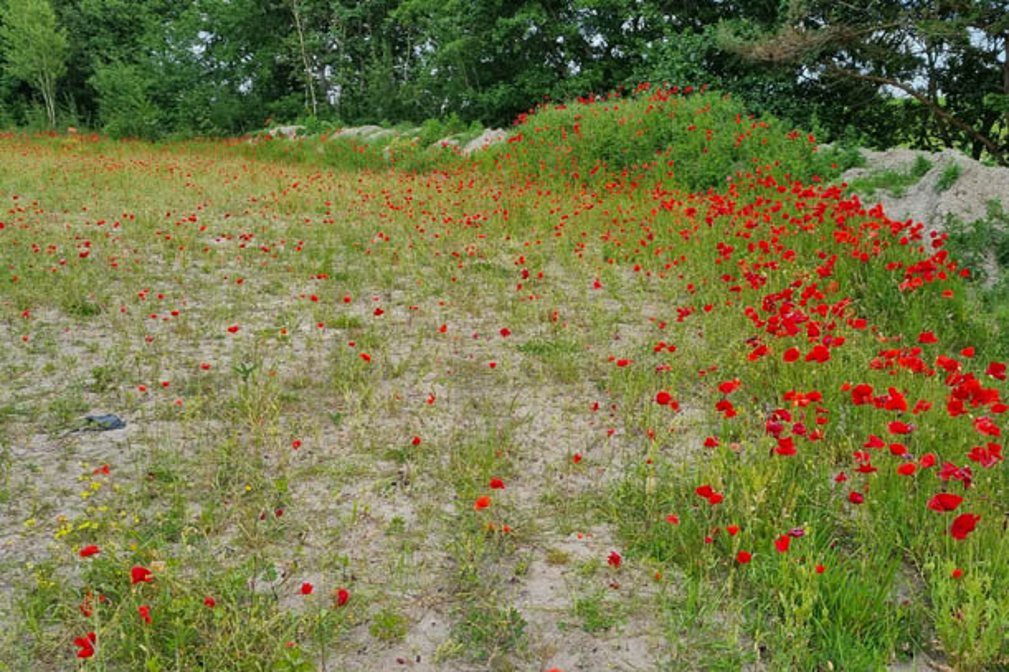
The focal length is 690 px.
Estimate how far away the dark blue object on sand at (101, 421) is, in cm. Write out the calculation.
Edges: (82, 423), (125, 421)
Physical span ≈ 25.1 cm
Apparent span = √((125 - 82)² + (423 - 421)²) = 43 px
Distance = focal length × physical span / apparent span = 690 × 25.1 / 43 = 402.8 cm
